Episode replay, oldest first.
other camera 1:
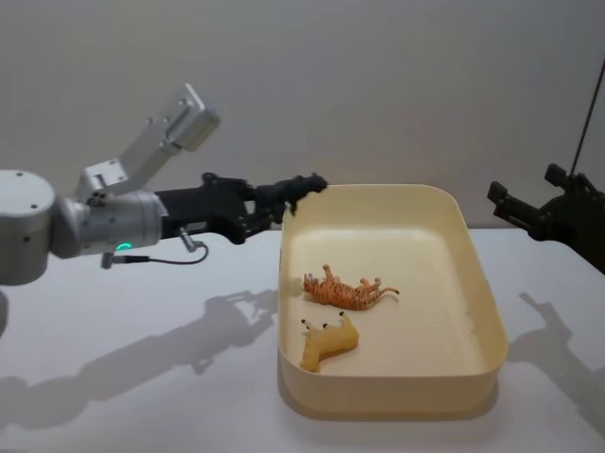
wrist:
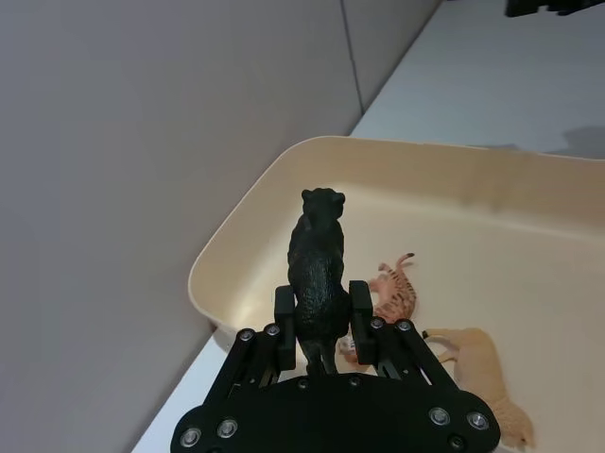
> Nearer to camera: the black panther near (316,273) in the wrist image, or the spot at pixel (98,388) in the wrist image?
The black panther near (316,273) in the wrist image
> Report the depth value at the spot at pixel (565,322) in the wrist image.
30.0 cm
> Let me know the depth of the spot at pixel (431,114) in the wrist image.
56.6 cm
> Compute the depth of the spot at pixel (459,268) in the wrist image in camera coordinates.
35.9 cm
